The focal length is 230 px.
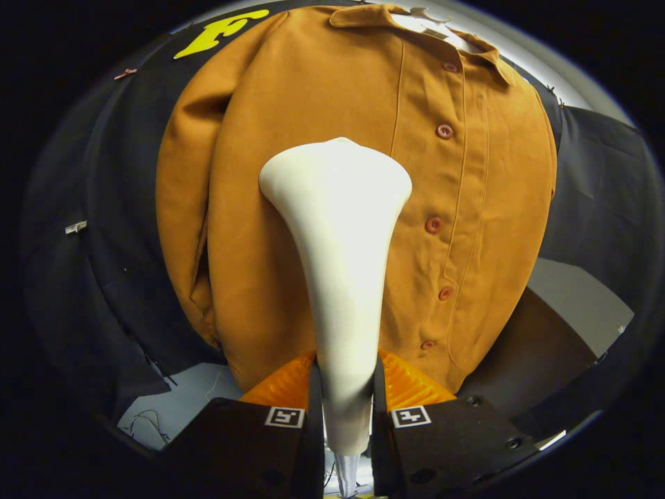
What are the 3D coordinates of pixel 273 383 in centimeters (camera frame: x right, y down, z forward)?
(-3.2, 7.7, 9.3)

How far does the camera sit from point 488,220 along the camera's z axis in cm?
18.0

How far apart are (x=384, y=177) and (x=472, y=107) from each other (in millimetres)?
138

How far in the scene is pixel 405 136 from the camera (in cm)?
14.8

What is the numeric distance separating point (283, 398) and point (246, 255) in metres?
0.12

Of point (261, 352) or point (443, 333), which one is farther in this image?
point (443, 333)

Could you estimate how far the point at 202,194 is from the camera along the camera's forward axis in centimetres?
15.2

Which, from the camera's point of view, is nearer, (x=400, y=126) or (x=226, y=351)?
(x=400, y=126)

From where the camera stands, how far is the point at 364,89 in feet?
0.42

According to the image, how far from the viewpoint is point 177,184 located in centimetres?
14.0

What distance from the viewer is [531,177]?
0.541 feet

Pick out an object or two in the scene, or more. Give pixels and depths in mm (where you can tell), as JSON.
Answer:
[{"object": "black cloth wall", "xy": [600, 201]}, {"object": "white garment steamer", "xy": [341, 235], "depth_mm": 111}, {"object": "mustard-brown buttoned shirt", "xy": [476, 208], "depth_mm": 174}]

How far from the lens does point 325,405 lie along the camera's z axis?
0.10 meters

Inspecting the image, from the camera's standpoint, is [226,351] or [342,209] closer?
[342,209]

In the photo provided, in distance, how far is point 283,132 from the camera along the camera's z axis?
0.448 ft

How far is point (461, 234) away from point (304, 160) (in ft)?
0.50

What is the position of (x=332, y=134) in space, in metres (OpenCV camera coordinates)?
(-0.001, -0.094, 0.142)

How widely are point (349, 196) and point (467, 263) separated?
155mm
